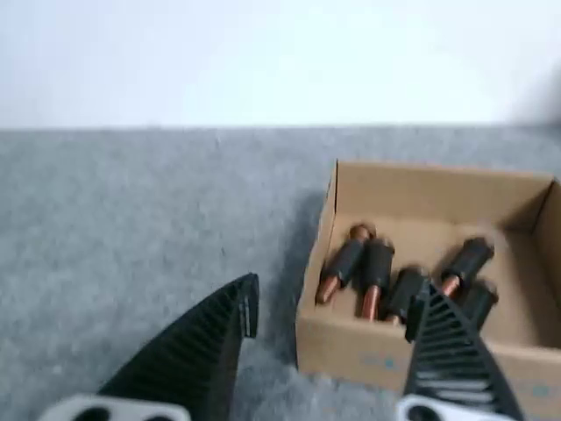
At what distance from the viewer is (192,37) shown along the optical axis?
417mm

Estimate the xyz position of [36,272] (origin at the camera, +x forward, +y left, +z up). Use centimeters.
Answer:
(28.7, 18.5, -4.5)

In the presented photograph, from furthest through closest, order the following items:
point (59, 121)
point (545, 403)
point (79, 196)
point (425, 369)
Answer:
1. point (59, 121)
2. point (79, 196)
3. point (545, 403)
4. point (425, 369)

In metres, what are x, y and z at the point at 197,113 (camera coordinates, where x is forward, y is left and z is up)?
(0.466, 0.110, 0.114)

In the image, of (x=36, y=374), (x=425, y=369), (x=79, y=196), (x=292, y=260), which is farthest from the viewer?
(x=79, y=196)

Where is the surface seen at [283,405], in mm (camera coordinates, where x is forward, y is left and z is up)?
(202, 4, -99)

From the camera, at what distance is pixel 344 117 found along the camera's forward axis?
1.516 ft

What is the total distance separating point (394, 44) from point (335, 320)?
0.34m

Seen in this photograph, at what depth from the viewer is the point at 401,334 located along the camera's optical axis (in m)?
0.18

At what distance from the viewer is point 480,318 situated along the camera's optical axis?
0.22 metres

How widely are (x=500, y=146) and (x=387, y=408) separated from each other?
320mm

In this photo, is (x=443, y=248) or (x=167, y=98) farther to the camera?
(x=167, y=98)

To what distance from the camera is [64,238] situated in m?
0.32

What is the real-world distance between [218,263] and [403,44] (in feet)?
0.99

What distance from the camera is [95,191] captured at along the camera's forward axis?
370 millimetres

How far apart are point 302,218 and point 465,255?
126mm

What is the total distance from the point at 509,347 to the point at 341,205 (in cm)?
17.1

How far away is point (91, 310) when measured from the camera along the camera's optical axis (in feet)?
0.84

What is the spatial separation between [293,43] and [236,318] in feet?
1.22

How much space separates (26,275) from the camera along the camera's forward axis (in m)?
0.28

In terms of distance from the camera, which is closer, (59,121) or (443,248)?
(443,248)

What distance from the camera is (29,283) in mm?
278

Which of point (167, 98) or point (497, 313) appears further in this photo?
point (167, 98)
